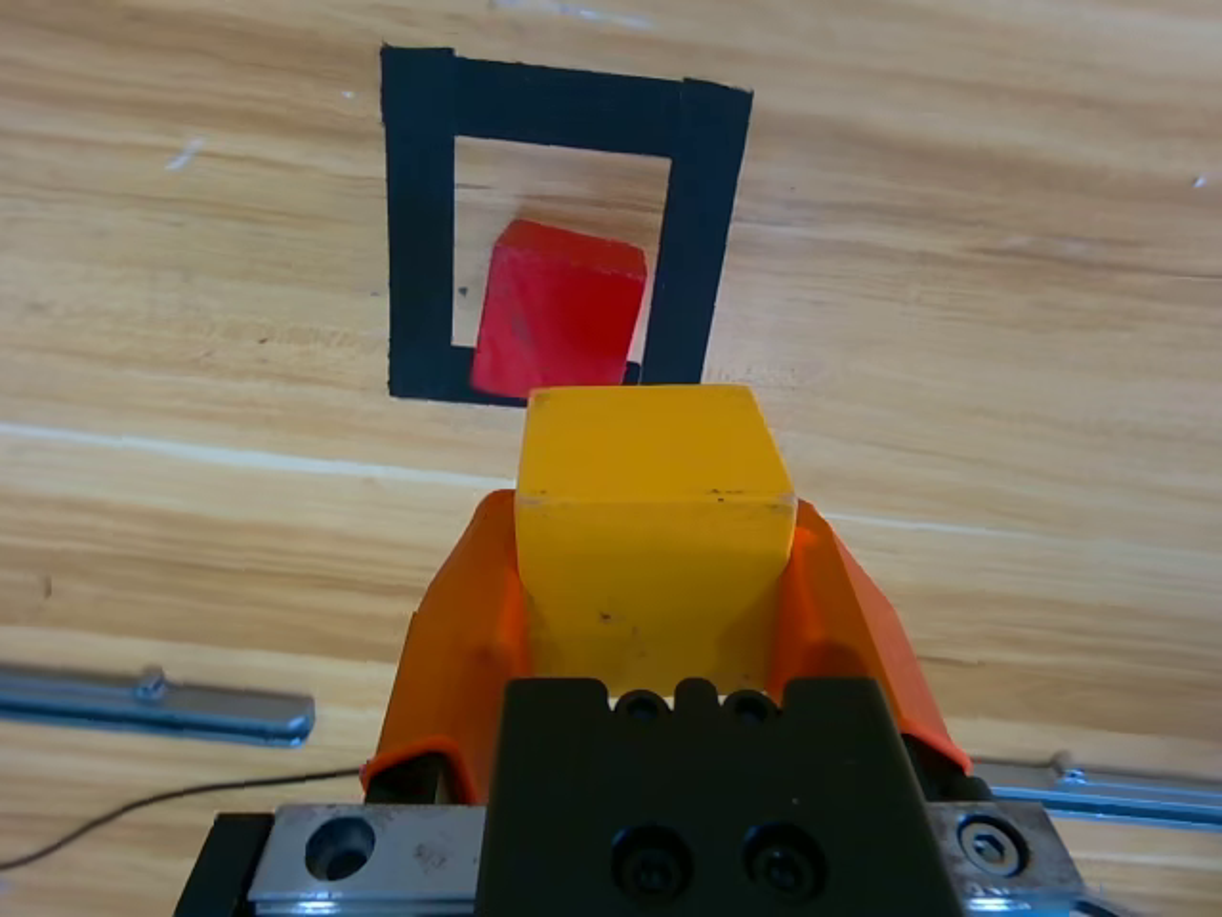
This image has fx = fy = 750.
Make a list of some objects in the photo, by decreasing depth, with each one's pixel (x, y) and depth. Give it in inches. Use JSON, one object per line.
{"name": "metal rail", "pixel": [1064, 788], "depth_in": 12.6}
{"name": "metal rail", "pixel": [147, 702], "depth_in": 11.9}
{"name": "black tape square", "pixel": [430, 96], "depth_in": 8.2}
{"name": "red block", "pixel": [562, 308], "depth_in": 7.6}

